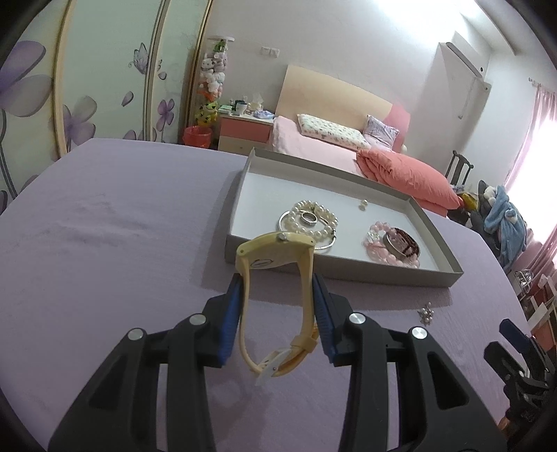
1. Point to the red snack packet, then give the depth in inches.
I can't tell, because I don't see any red snack packet.
2. Give a pixel on the small earring, and its distance along the optical axis in inches.
[363, 205], 13.2 inches
